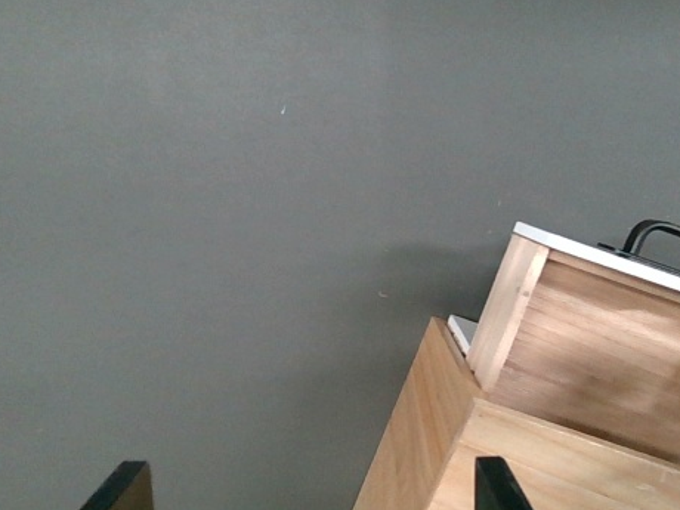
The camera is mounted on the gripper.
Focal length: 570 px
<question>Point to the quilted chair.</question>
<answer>I'd need a view that shows the quilted chair, and this one doesn't.</answer>
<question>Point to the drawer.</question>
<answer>(643,349)</answer>
